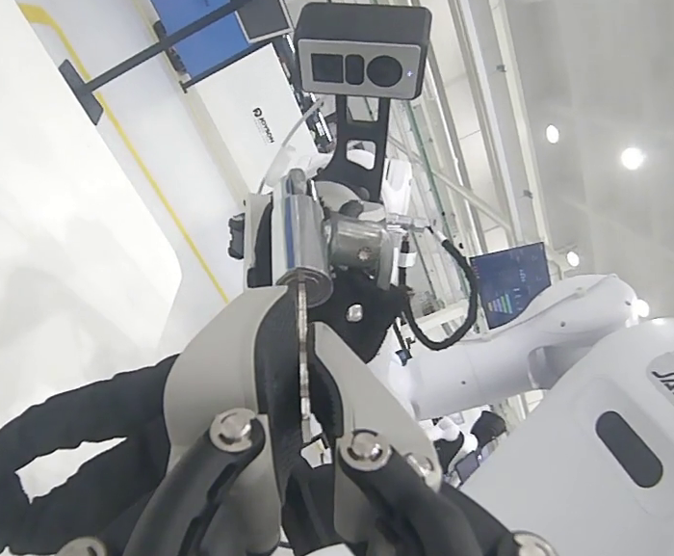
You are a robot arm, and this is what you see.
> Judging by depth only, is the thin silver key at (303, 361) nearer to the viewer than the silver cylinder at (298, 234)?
yes
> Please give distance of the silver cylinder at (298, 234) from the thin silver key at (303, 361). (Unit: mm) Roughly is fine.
50
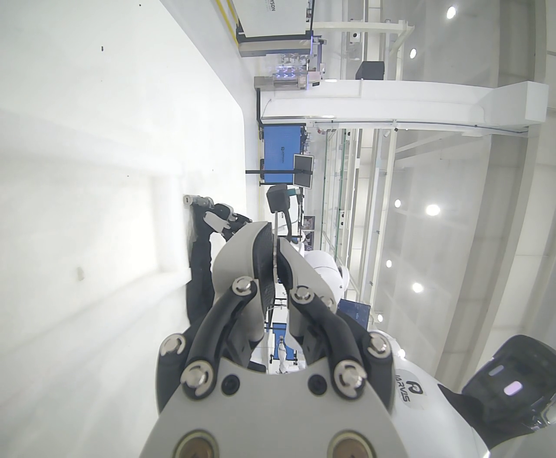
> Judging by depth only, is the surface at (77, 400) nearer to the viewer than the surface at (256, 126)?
yes
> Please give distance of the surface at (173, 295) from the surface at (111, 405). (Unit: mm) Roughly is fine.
159
